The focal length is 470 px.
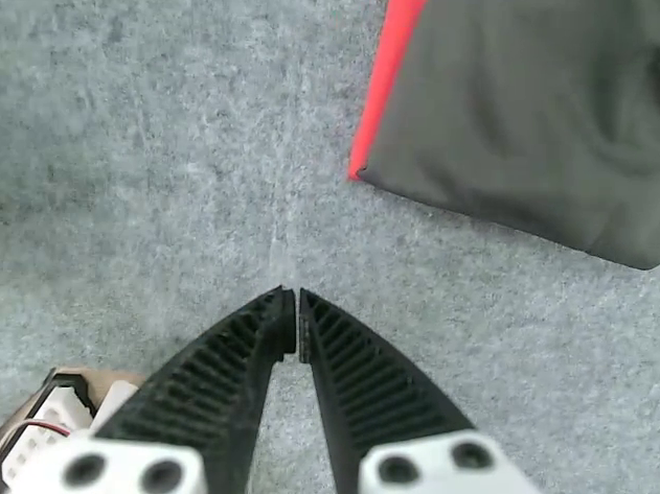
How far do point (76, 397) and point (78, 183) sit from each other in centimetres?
11.9

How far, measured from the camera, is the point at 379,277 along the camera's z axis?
0.900ft

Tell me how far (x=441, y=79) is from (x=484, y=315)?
0.14 metres

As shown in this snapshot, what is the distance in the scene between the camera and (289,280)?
0.874 ft

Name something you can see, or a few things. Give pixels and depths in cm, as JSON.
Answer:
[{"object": "dark grey shirt", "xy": [518, 111], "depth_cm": 22.8}, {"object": "red shirt", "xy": [387, 69], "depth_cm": 23.3}]

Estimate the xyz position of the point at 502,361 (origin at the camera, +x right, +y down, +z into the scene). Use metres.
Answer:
(0.108, 0.072, 0.301)

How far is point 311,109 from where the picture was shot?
244 mm

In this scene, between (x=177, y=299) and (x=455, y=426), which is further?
(x=177, y=299)

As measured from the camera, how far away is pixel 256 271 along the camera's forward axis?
0.26 meters

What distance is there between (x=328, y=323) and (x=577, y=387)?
0.26 metres

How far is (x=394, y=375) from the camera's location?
99mm

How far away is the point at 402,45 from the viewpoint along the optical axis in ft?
0.75

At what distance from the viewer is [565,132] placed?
0.23 m

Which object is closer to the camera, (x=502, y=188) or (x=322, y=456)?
(x=502, y=188)

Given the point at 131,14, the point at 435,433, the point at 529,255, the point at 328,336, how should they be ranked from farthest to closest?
1. the point at 529,255
2. the point at 131,14
3. the point at 328,336
4. the point at 435,433

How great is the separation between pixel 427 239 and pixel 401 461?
0.675 feet

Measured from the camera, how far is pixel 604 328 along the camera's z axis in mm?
305

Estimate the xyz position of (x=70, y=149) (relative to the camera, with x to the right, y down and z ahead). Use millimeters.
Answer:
(-128, -48, 233)
